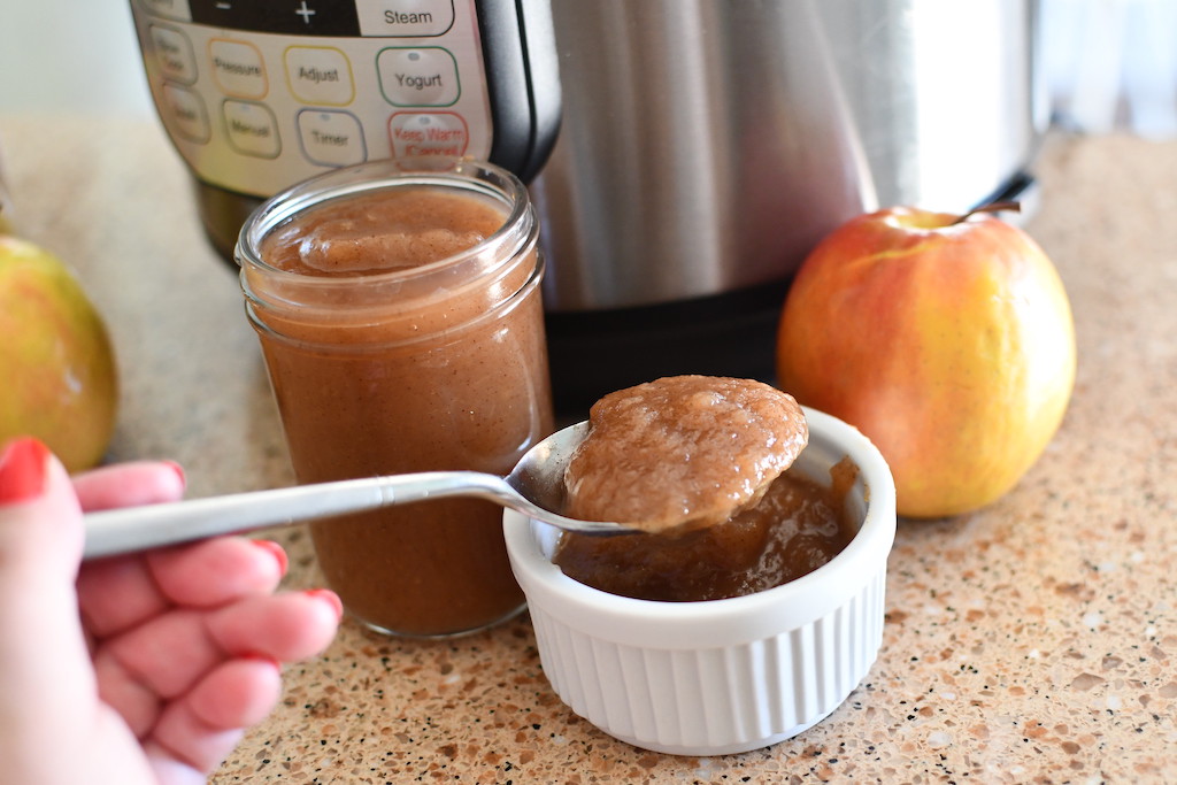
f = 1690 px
**Question:** Width of the red apple at (935,348) please. Report lengths in centimeters. Tell me briefly.
**Answer:** My estimate is 8.3 cm.

**Question:** the white ramekin, width
Report lengths in centimeters. Tell me briefly.
**Answer:** 8.3 cm, roughly.

**Question:** Planning a pinch grasp: is the glass mason jar at (406,385) narrower than the 10 cm finger gap? True or false?
**Answer:** true

**Question:** Pick the farther one: the metal spoon or the red apple at (935,348). Tell me briefly.
**Answer:** Farther: the red apple

**Question:** How long is the jar rim at its longest point (centimeters)? Tell me briefly.
**Answer:** I'd put the jar rim at 7.8 cm.

**Question:** Could you tell me how long the glass mason jar at (406,385) is in the real world (centimeters)? Tell me briefly.
**Answer:** Roughly 12.0 cm at its longest.

